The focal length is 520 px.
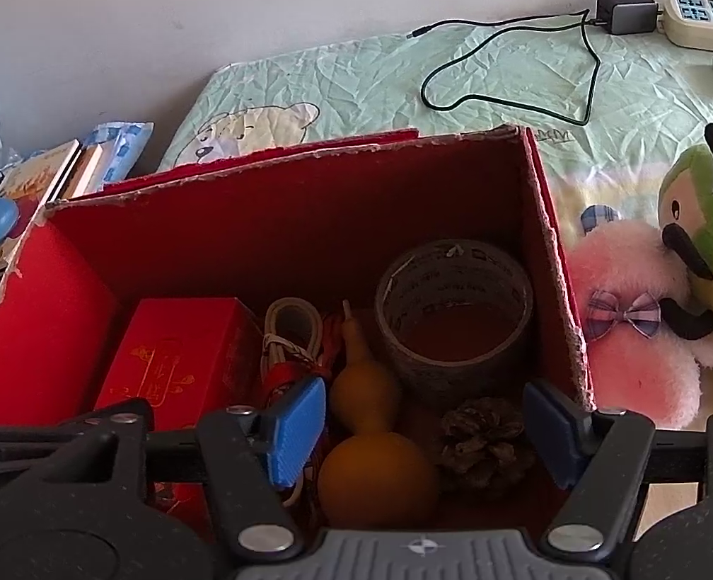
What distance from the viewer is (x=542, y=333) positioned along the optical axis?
234mm

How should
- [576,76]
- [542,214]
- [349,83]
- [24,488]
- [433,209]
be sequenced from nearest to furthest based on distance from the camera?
[24,488]
[542,214]
[433,209]
[576,76]
[349,83]

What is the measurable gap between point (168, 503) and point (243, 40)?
1.902 ft

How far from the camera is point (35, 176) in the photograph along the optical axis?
0.569m

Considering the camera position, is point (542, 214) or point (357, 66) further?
point (357, 66)

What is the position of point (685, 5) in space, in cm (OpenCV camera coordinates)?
(37.4, -33.0, 45.7)

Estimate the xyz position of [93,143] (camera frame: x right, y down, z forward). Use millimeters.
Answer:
(-362, -189, 631)

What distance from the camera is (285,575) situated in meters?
0.053

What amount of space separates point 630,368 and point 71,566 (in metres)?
0.252

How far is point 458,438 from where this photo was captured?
0.249m

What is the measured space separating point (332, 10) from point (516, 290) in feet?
1.561

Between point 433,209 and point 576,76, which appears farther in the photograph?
point 576,76

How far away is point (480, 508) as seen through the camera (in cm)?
24.1

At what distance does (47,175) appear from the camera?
56.0cm

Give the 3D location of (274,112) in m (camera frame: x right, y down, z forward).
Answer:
(-0.091, -0.188, 0.542)

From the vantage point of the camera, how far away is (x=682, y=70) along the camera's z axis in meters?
0.439

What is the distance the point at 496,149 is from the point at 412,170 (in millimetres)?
44

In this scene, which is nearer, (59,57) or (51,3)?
(51,3)

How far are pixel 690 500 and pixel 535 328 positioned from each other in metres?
0.122

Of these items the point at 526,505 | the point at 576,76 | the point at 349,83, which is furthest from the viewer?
the point at 349,83

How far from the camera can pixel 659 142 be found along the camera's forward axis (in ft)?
1.255

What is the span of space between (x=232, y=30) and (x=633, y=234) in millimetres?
567

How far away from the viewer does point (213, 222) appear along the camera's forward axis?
295mm
